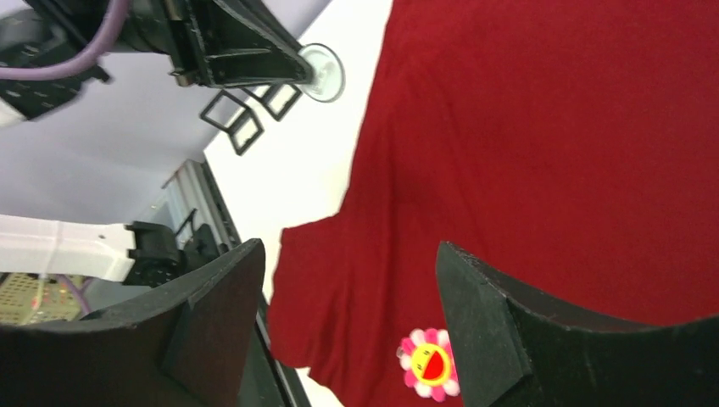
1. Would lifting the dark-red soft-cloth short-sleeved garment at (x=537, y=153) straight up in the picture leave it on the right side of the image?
yes
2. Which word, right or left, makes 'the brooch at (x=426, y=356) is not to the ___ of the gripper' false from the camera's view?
right
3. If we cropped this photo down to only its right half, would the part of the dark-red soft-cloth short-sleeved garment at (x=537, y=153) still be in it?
yes
